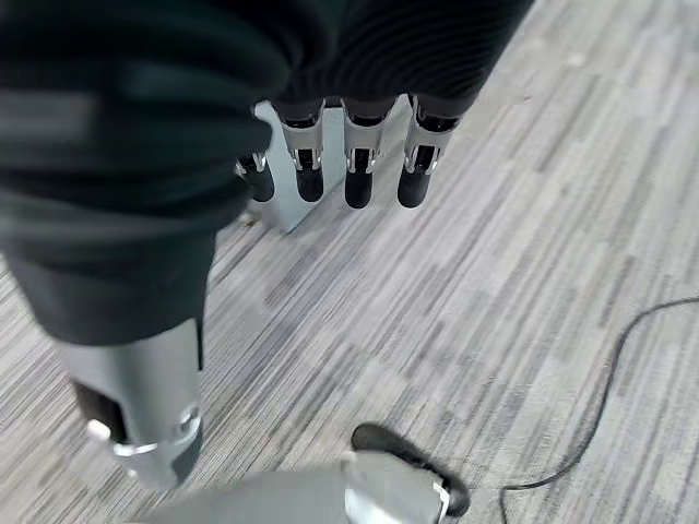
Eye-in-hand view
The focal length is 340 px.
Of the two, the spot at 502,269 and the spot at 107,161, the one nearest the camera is the spot at 107,161.
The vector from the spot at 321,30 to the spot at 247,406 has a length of 65 cm.
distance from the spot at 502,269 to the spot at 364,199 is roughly 58 cm
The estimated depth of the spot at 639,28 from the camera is 90 cm.
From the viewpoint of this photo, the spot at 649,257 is 67 cm away.
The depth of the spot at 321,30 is 6 cm.
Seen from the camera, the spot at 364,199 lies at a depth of 19 cm.
